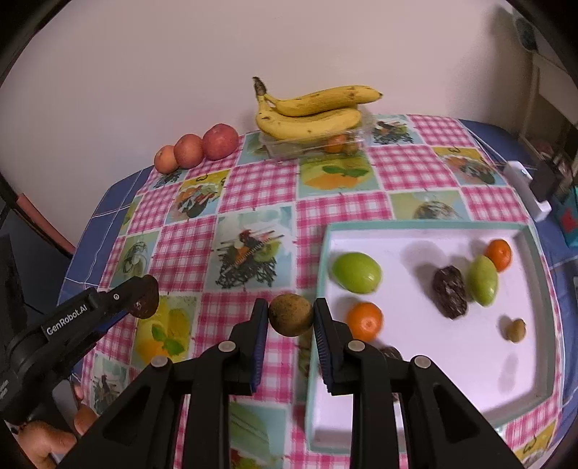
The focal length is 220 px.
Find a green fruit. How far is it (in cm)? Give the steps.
Location: (356, 271)
Endpoints: (347, 289), (367, 255)
Size in the image = sqrt((367 - 347)^2 + (289 - 255)^2) = 39 px
Real size: about 3.8 cm
Depth = focal length * real size / size in the image = 220 * 3.8 / 39 = 21.4 cm
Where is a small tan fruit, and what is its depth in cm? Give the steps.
Location: (289, 310)
Endpoints: (290, 293), (290, 336)
Size in the image = 336 - 293 = 43 px
Real size: about 2.3 cm
Depth = focal length * real size / size in the image = 220 * 2.3 / 43 = 11.8 cm
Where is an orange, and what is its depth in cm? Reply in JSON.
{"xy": [364, 319], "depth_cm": 17.7}
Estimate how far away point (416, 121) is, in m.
0.35
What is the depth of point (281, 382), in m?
0.19
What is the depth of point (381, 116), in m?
0.38
